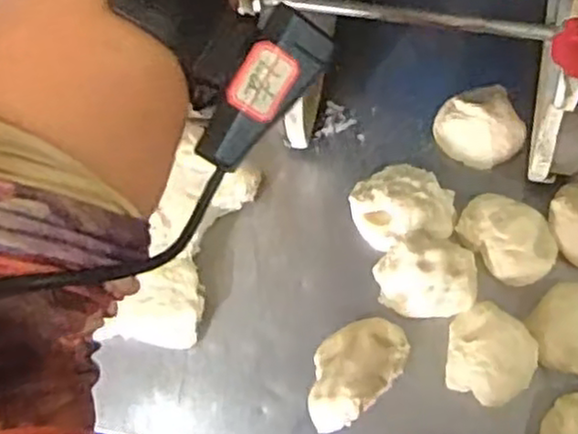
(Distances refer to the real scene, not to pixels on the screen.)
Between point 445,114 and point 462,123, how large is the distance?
0.065 feet

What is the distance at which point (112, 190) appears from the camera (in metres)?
0.262

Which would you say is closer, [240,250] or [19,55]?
[19,55]

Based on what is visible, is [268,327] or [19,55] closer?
[19,55]

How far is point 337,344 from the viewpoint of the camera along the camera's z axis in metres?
0.599

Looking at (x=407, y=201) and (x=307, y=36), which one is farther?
(x=407, y=201)

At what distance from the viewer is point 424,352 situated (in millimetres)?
615

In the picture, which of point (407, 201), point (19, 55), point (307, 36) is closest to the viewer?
point (19, 55)

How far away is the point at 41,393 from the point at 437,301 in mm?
391

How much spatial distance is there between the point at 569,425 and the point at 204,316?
1.056 ft

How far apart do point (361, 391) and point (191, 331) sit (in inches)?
6.11

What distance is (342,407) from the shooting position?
0.570 m

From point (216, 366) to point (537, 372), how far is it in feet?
0.897

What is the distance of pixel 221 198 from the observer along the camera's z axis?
644 millimetres

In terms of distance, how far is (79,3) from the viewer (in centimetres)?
25.5

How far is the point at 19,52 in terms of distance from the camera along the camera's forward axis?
25.0cm

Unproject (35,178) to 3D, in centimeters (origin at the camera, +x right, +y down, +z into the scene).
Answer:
(-7.8, -1.2, 24.3)

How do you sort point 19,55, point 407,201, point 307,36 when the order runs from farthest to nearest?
1. point 407,201
2. point 307,36
3. point 19,55

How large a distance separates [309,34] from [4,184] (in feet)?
0.411

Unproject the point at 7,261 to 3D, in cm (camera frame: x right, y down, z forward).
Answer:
(-8.5, 1.4, 24.2)

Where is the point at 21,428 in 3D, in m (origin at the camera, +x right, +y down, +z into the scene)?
(-0.079, 0.064, 0.237)

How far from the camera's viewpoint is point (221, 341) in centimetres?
64.8

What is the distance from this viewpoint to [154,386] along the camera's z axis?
25.53 inches
